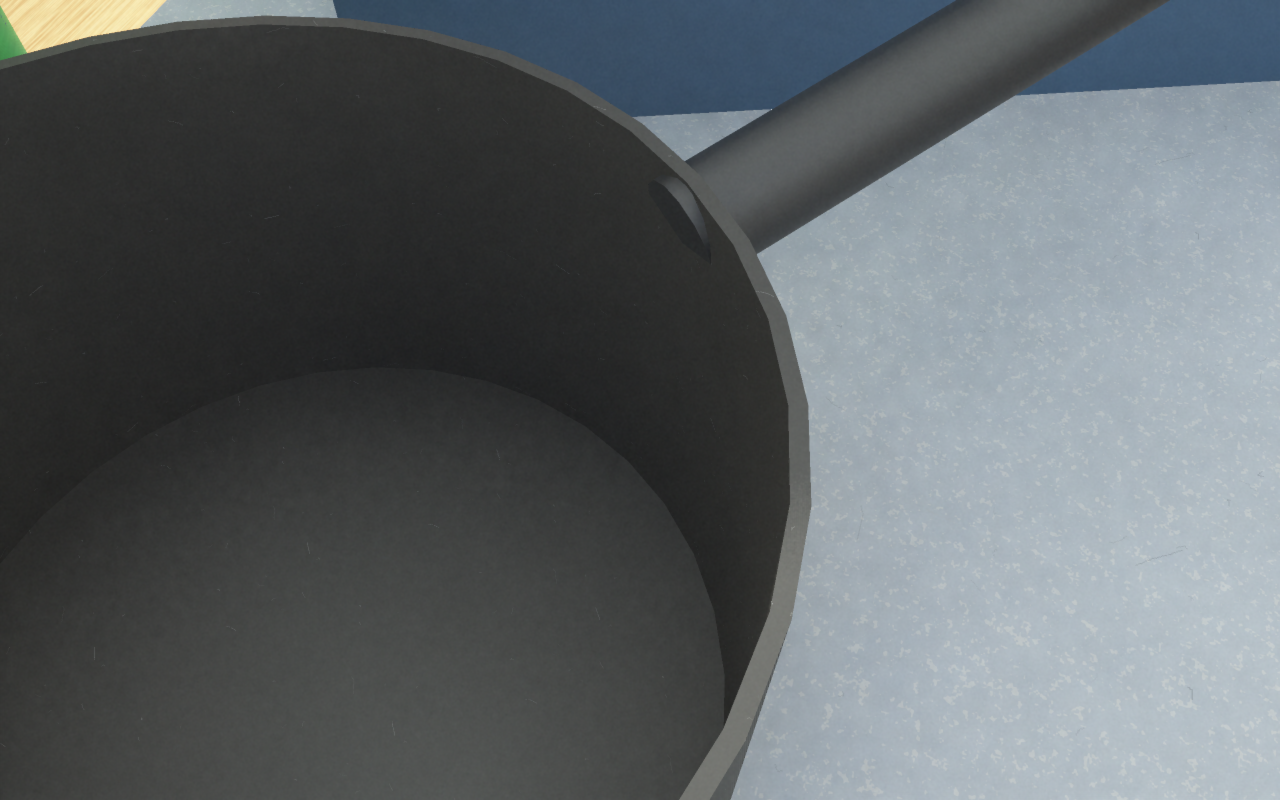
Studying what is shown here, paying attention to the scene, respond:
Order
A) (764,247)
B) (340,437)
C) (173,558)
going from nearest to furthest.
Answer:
(764,247) → (173,558) → (340,437)

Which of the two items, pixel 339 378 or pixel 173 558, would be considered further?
pixel 339 378

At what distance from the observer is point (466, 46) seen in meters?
0.208

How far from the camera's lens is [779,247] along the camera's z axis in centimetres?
33.3

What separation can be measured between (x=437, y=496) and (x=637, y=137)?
124mm

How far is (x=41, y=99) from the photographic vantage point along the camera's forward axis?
21.3 cm

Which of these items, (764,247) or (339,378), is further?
(339,378)

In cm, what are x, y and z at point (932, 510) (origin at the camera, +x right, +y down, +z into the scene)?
(7.7, 2.9, 27.8)

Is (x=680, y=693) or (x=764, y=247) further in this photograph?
(x=680, y=693)

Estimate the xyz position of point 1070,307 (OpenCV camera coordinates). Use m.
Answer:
(0.131, -0.028, 0.318)

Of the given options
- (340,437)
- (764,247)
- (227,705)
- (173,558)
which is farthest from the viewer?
(340,437)

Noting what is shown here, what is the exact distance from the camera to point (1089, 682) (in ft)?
0.822

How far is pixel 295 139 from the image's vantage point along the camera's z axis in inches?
9.30

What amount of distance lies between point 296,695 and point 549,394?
10.0cm

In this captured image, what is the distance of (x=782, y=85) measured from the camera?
364mm

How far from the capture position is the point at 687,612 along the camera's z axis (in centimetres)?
25.7

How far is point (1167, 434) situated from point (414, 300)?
0.210 metres

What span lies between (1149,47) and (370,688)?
327 millimetres

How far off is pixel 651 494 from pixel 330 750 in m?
0.099

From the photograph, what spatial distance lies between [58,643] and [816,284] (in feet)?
0.748

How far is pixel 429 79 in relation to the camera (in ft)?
0.714

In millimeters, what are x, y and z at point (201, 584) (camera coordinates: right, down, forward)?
(-110, 46, 262)

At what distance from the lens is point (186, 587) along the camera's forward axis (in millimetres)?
262
